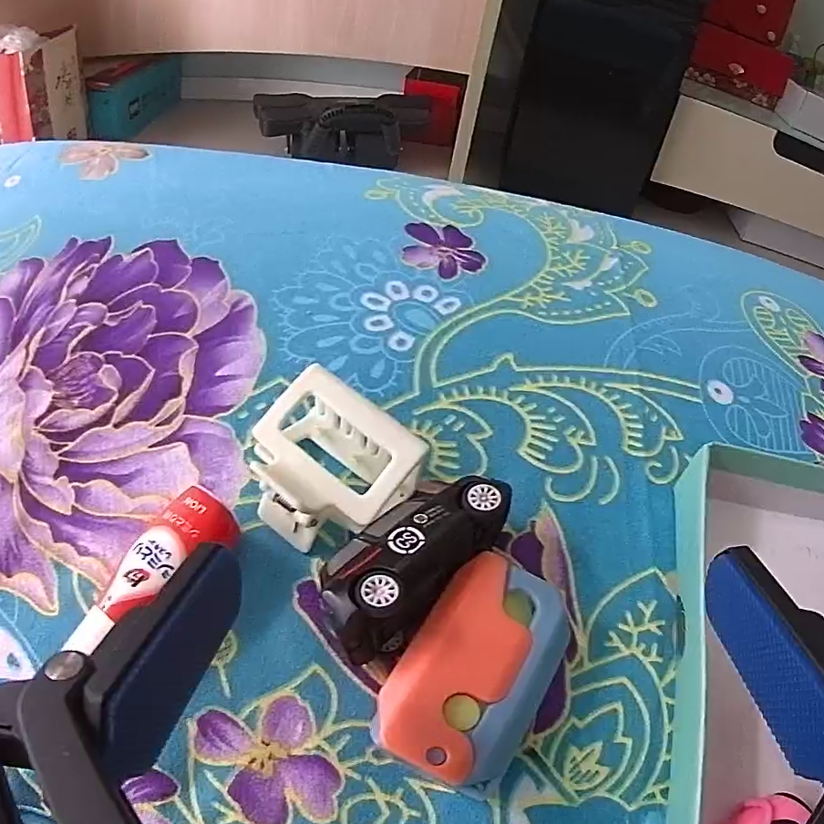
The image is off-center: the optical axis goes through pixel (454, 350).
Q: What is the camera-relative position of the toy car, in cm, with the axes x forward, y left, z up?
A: (14.9, 1.3, -5.0)
